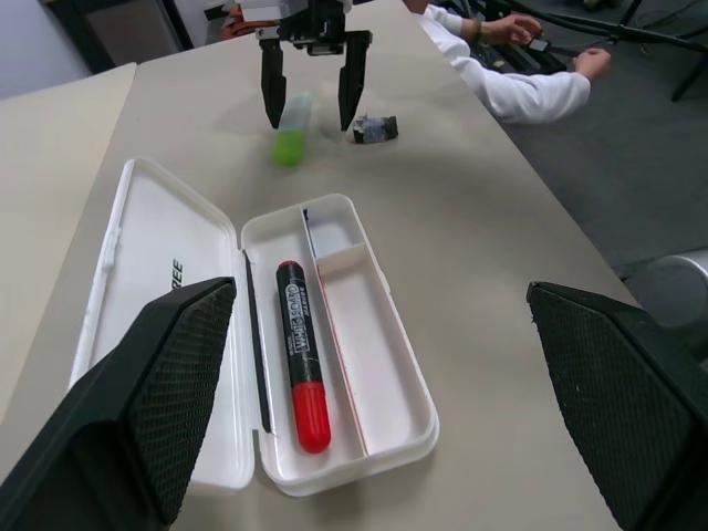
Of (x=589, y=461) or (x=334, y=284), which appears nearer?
(x=589, y=461)

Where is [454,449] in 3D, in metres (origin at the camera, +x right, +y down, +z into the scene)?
(0.046, 0.083, 0.197)

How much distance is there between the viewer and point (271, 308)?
26.6 centimetres

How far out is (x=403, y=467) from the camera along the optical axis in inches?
7.75

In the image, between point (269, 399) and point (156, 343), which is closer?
point (156, 343)

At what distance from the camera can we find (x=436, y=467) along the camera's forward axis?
0.193 m

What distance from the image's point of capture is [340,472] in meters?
0.193

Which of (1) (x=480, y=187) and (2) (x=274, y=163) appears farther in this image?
(2) (x=274, y=163)

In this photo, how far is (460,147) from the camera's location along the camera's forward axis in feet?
1.166

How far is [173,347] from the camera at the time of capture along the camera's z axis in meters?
0.069

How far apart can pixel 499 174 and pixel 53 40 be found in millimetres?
959

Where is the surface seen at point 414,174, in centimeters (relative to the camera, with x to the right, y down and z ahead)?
(4.8, -7.4, 34.3)

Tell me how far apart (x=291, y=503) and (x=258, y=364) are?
72mm

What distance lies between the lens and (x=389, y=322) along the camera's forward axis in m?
0.248

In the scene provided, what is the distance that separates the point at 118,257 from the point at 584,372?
18.6cm

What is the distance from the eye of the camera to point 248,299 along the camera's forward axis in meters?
0.267

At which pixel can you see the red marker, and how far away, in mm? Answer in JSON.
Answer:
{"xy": [301, 351], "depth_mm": 232}
